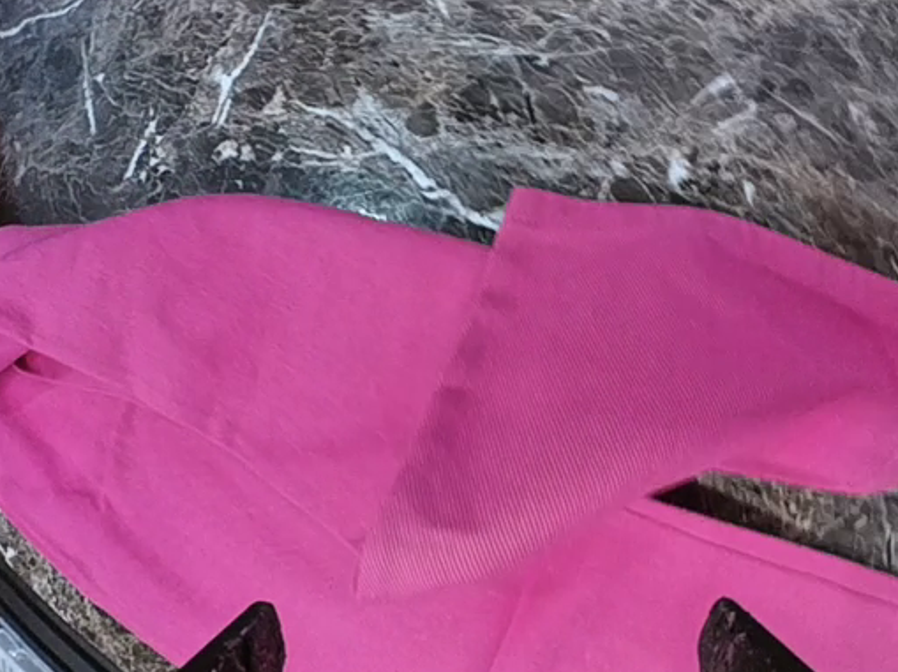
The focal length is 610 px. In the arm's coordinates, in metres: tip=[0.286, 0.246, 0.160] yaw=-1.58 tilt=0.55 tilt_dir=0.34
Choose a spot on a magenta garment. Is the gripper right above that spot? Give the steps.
Magenta garment: pixel (226, 401)
Where the gripper would land: (549, 524)
Error right in the picture: about -0.144 m
Error up in the picture: about 0.032 m
Picture right, in the arm's axes = (cos(yaw), sin(yaw)) = (cos(-1.58), sin(-1.58)) = (-0.009, -1.000)
Picture up, in the arm's axes = (-sin(yaw), cos(yaw)) = (1.000, -0.009)
Move = error right * picture right + error up * picture up = -0.144 * (-0.009, -1.000) + 0.032 * (1.000, -0.009) = (0.033, 0.144) m
New position = tip + move = (0.286, 0.246) + (0.033, 0.144) = (0.319, 0.390) m
Length of the move = sqrt(0.033^2 + 0.144^2) = 0.148 m
Lined up (within 0.02 m)? 0.148 >= 0.02, so no
